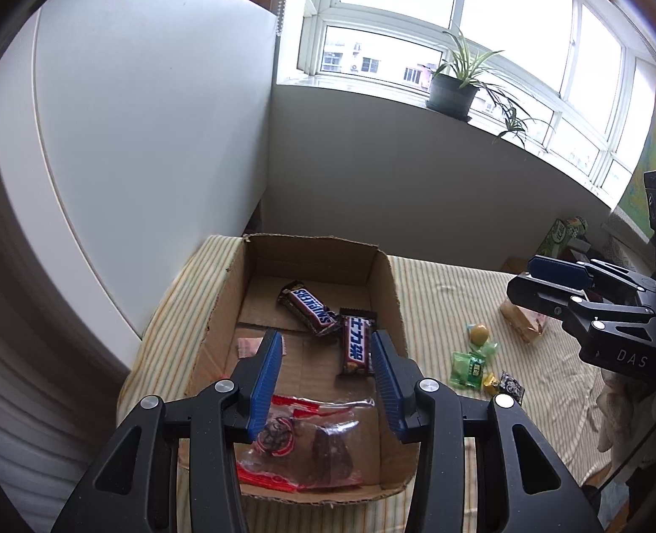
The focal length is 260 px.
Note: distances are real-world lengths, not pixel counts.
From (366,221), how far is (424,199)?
0.662 feet

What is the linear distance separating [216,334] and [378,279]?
18.7 centimetres

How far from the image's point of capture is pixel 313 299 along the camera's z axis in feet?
0.92

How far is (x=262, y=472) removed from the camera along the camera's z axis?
0.484ft

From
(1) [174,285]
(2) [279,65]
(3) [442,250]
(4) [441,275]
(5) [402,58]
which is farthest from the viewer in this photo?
(5) [402,58]

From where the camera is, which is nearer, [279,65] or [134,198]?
[134,198]

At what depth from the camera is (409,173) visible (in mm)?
706

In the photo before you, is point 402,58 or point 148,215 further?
point 402,58

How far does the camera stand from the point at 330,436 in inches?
6.36

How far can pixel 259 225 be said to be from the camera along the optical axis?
831 mm

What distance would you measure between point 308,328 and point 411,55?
147.9cm

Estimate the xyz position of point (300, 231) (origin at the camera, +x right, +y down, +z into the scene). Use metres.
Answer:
(-0.092, -0.118, 0.871)

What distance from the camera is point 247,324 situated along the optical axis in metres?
0.27

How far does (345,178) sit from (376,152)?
11.9 centimetres

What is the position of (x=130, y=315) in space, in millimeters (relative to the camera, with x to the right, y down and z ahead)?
(-200, 49, 204)

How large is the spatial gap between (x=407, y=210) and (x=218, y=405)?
31.99 inches

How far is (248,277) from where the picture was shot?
1.008 ft

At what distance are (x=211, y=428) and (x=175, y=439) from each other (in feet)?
0.07

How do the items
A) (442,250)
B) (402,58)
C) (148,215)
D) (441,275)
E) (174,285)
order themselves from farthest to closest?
(402,58) → (442,250) → (441,275) → (174,285) → (148,215)

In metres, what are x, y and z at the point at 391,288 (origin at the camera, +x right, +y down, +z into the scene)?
(0.065, 0.023, 0.263)

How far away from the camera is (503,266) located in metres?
0.92

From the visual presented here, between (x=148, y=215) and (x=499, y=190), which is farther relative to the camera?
(x=499, y=190)

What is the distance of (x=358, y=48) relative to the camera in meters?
1.01
